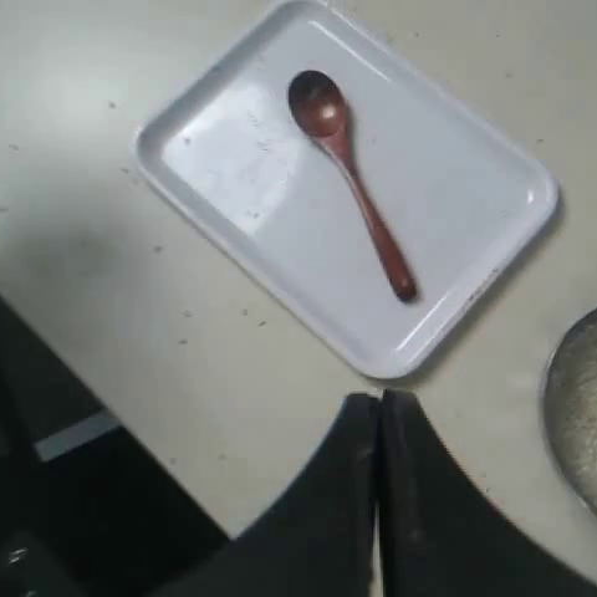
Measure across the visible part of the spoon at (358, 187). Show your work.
True size ≈ 18.6 cm
Endpoints: (301, 72), (413, 297)
Size in the image = √((413 - 301)² + (297 - 72)²) = 251 px
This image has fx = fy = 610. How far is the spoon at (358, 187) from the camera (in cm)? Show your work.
Distance = focal length · true size / size in the image = 610 · 18.6 / 251 = 45.2 cm
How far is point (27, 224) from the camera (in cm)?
44.5
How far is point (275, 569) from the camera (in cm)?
6.3
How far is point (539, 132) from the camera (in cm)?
45.0
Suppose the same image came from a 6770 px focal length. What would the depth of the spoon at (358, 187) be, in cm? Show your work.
Distance = focal length · true size / size in the image = 6770 · 18.6 / 251 = 501.7 cm
